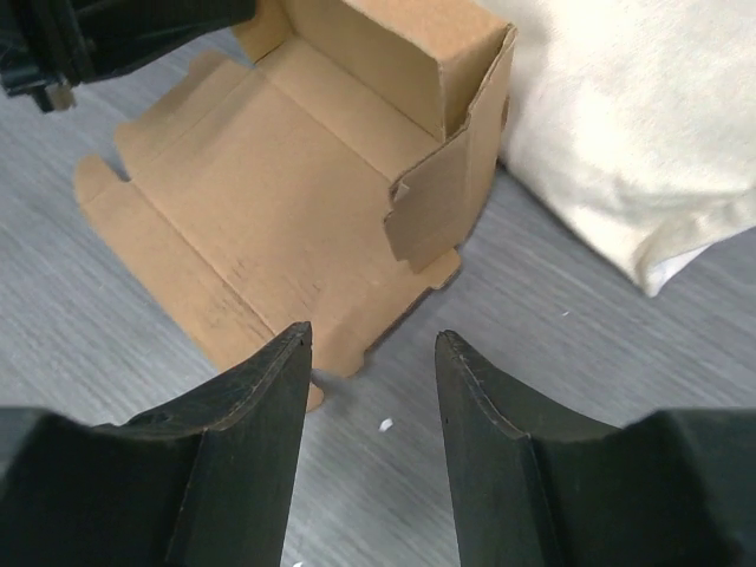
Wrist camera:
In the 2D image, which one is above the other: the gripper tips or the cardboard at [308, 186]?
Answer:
the cardboard at [308, 186]
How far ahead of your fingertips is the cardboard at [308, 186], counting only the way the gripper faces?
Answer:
7.9 centimetres
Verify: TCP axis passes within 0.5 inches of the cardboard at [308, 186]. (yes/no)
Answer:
no
